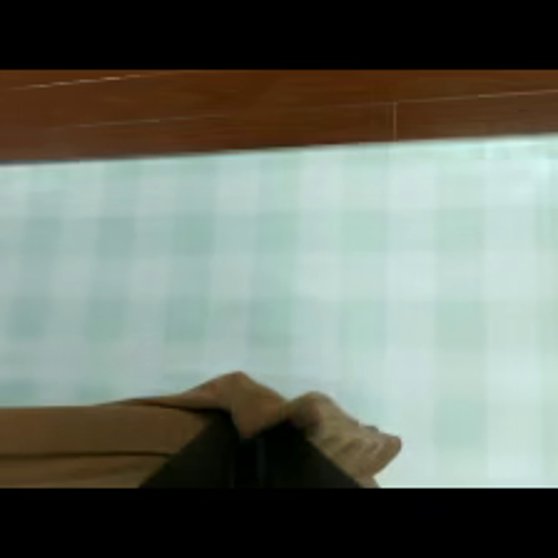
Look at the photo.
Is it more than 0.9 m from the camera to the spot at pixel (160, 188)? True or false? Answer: False.
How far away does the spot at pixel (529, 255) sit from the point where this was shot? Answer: Estimated at 0.468 m.
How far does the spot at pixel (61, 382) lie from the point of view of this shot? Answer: Maybe 0.528 m.
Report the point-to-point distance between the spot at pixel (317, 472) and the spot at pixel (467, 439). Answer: Roughly 0.361 m in a straight line.
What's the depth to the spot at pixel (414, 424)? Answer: 0.465 m, roughly.
